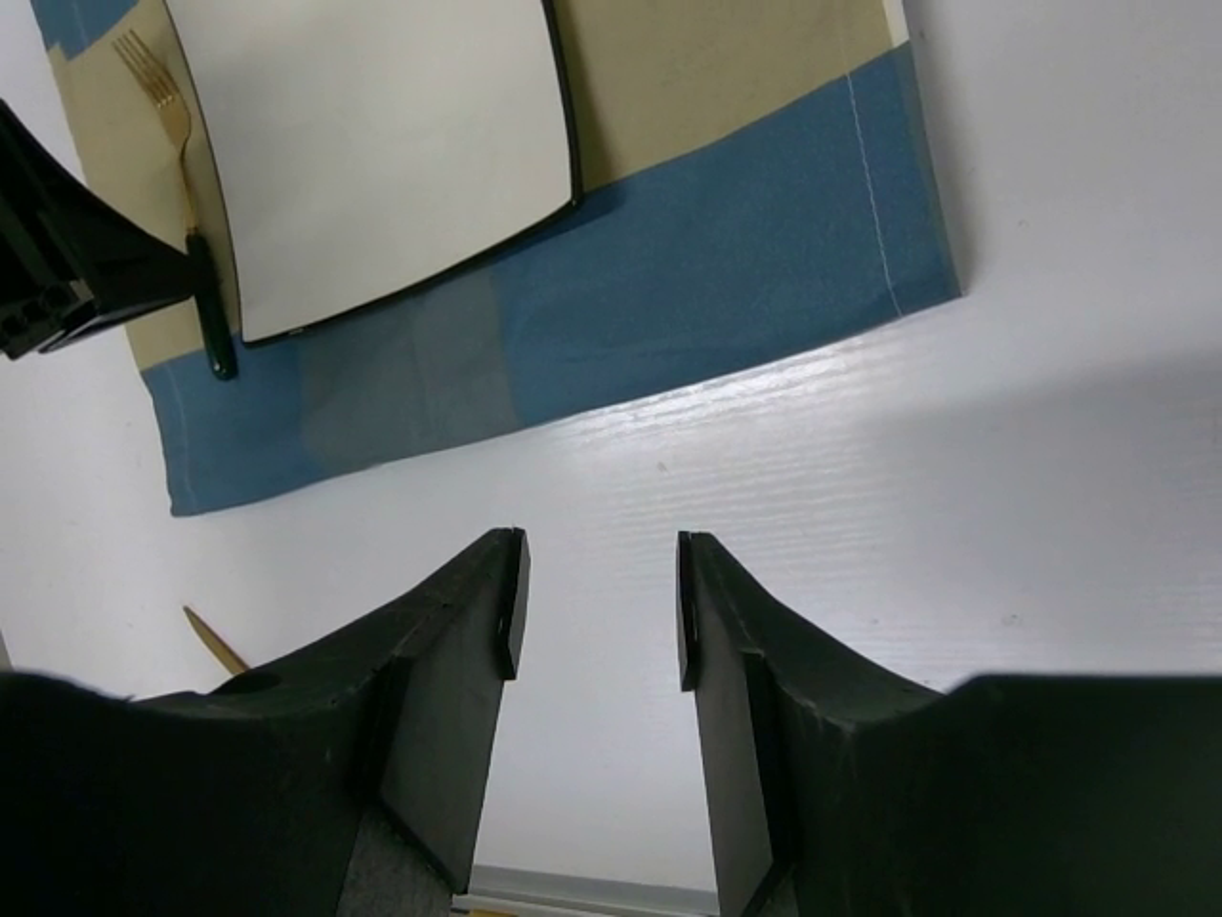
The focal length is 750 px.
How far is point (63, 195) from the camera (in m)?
0.34
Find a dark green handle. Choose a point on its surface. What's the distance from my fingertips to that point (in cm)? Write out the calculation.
Where the fingertips would meet: at (598, 549), depth: about 14.9 cm
Dark green handle: at (214, 325), depth: about 41.9 cm
Forward = object depth - fingertip depth = 41.9 - 14.9 = 27.0 cm
Right of the fingertips: about -22.7 cm
Down from the fingertips: about -9.1 cm
Total distance = sqrt(forward^2 + right^2 + down^2) = sqrt(27.0^2 + (-22.7)^2 + (-9.1)^2) = 36.4 cm
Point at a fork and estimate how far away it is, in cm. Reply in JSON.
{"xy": [155, 81], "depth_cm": 41.5}
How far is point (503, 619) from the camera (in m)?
0.14
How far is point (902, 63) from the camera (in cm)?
23.2
